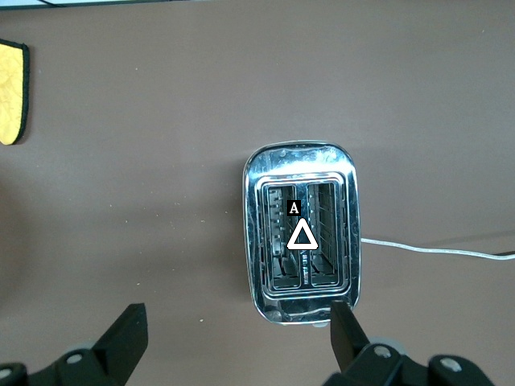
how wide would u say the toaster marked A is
roughly 154mm
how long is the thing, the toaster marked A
246mm end to end.
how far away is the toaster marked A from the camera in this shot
Depth: 413mm.
